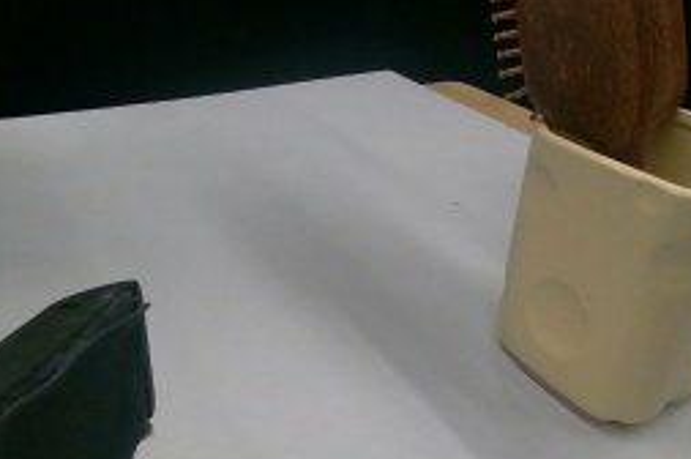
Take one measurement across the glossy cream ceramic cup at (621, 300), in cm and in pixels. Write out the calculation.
True size ≈ 13.3 cm
Endpoints: (584, 407), (687, 110)
Size in pixels = √((687 − 584)² + (407 − 110)²) = 314 px
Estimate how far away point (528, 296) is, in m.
0.25
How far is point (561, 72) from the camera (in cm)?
22.1
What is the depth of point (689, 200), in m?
0.18
